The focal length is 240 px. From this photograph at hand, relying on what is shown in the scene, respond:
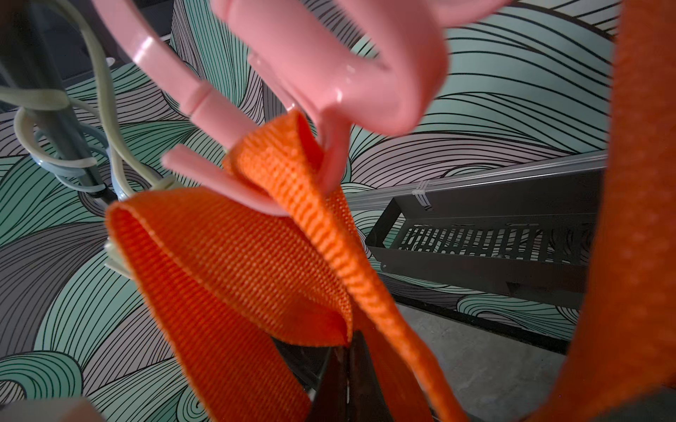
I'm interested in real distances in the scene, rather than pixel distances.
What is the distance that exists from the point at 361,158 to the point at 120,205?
0.47 meters

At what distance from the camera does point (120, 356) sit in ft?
1.87

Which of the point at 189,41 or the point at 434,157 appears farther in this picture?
the point at 189,41

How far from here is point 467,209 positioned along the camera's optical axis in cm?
38.2

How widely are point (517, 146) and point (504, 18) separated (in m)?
0.14

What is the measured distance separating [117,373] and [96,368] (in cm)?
4.3

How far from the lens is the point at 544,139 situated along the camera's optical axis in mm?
298

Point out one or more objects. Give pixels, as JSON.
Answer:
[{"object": "bag strap", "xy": [238, 255]}]

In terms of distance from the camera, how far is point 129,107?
1.962 ft

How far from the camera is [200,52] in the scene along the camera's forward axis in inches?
23.42

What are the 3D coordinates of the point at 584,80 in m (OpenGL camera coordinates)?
(0.249, 0.124, -0.244)

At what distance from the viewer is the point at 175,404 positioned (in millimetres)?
636

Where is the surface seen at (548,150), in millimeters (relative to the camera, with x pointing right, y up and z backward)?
(261, 69, -302)

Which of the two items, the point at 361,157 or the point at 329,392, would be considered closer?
the point at 329,392

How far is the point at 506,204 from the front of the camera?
33.7cm

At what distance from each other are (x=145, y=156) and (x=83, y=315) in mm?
368

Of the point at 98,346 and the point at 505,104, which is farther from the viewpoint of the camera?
the point at 98,346

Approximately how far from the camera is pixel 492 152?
1.135 ft
